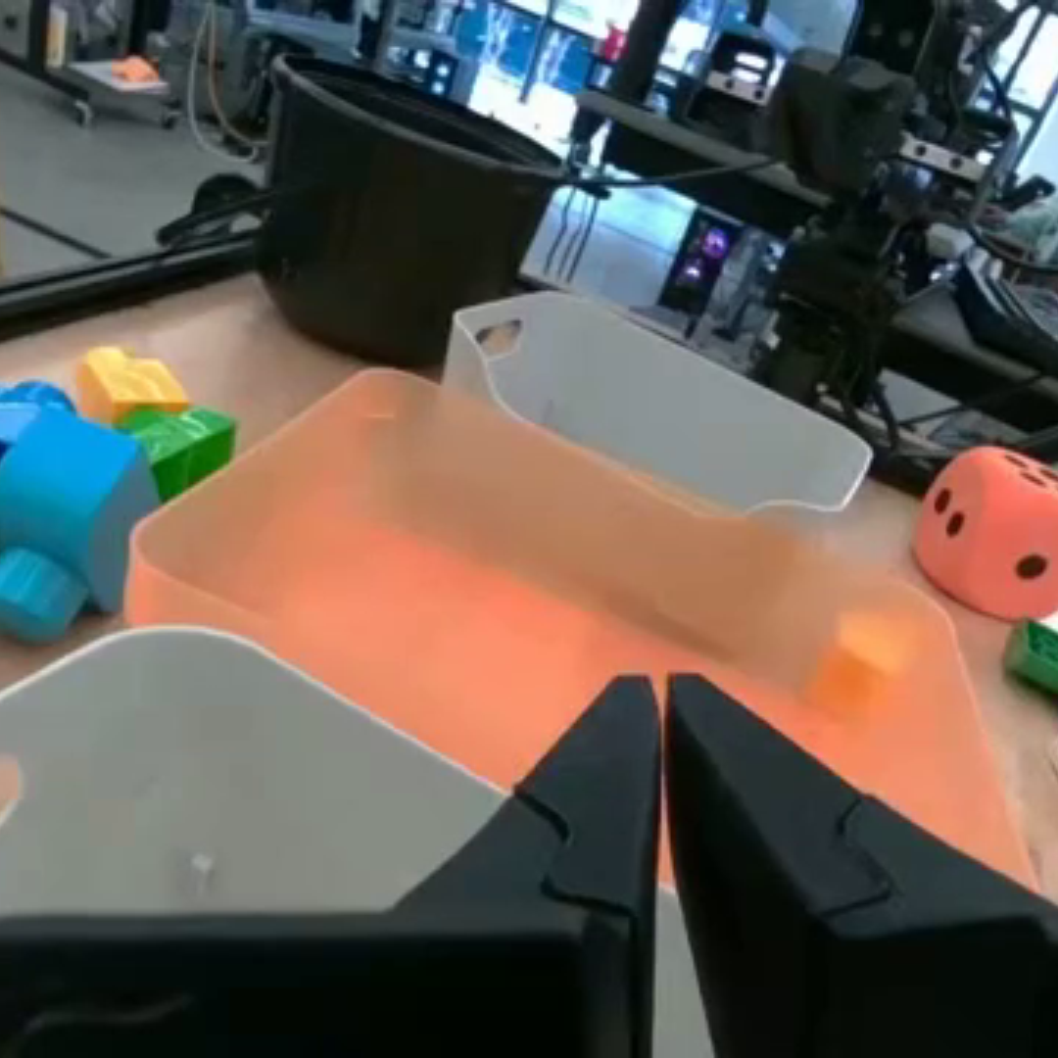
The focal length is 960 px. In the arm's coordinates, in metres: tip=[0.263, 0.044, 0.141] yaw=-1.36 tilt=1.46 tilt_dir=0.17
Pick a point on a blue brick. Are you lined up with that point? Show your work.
Blue brick: at (72, 495)
Where the gripper would land if lowered vertically: below the image
Gap right in the image: about -0.127 m
Gap up in the image: about 0.153 m
Image right, in the arm's axes = (cos(yaw), sin(yaw)) = (cos(-1.36), sin(-1.36)) = (0.209, -0.978)
Image up, in the arm's axes = (-sin(yaw), cos(yaw)) = (0.978, 0.209)
Move = gap right * image right + gap up * image up = -0.127 * (0.209, -0.978) + 0.153 * (0.978, 0.209) = (0.123, 0.156) m
Target = tip + move = (0.263, 0.044) + (0.123, 0.156) = (0.386, 0.200) m
Distance to move = sqrt(0.123^2 + 0.156^2) = 0.199 m
Lined up (within 0.02 m)? 0.199 >= 0.02, so no
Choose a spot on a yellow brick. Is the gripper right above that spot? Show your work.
Yellow brick: at (124, 383)
Where the gripper would land if lowered vertically: below the image
Gap right in the image: about -0.161 m
Gap up in the image: about 0.276 m
Image right, in the arm's axes = (cos(yaw), sin(yaw)) = (cos(-1.36), sin(-1.36)) = (0.209, -0.978)
Image up, in the arm's axes = (-sin(yaw), cos(yaw)) = (0.978, 0.209)
Move = gap right * image right + gap up * image up = -0.161 * (0.209, -0.978) + 0.276 * (0.978, 0.209) = (0.236, 0.215) m
Target = tip + move = (0.263, 0.044) + (0.236, 0.215) = (0.499, 0.259) m
Distance to move = sqrt(0.236^2 + 0.215^2) = 0.319 m
Lined up (within 0.02 m)? 0.319 >= 0.02, so no
